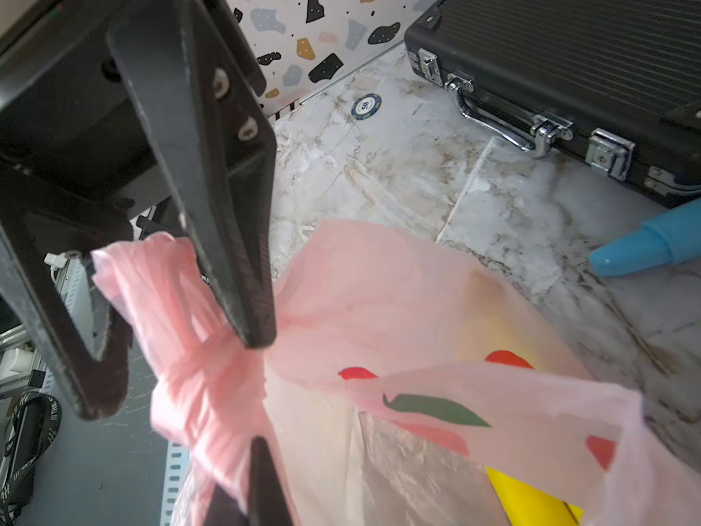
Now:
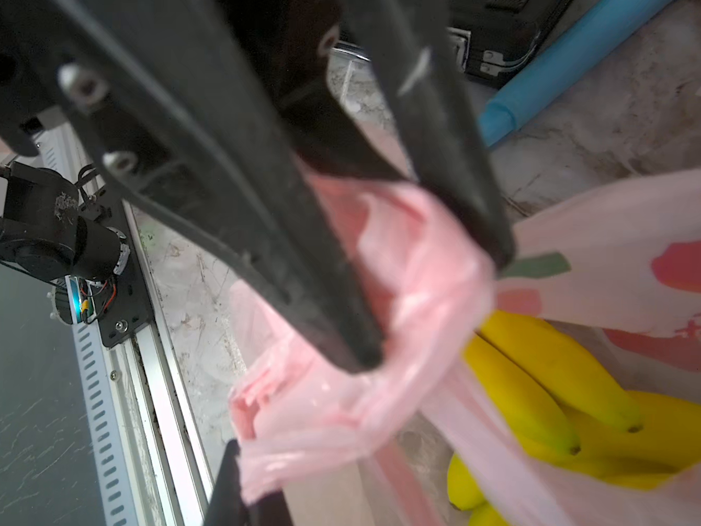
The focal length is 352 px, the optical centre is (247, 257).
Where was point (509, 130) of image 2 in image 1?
[664, 261]
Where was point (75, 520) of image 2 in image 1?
[145, 459]
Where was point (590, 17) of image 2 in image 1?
out of view
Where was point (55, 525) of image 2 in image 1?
[132, 455]
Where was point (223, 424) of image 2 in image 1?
hidden
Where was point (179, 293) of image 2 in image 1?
hidden
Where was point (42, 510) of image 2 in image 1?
[126, 439]
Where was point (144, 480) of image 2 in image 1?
hidden
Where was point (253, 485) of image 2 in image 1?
moved
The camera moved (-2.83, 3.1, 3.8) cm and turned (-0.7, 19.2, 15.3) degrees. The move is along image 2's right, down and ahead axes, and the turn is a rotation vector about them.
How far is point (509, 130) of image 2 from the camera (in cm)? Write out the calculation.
Match in image 1: (664, 261)
Lens distortion: small, but non-square pixels can throw off triangulation
Estimated depth ~ 27.7 cm
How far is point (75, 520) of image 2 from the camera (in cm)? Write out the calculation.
Match in image 1: (145, 459)
Lens distortion: small, but non-square pixels can throw off triangulation
Estimated depth ~ 36.8 cm
